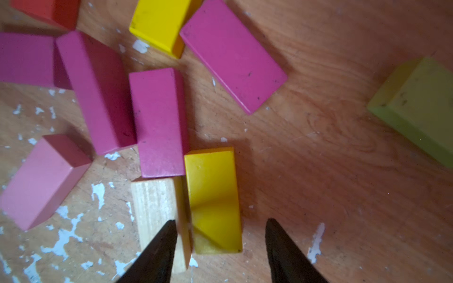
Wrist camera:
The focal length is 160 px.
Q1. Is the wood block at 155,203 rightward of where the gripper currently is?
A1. no

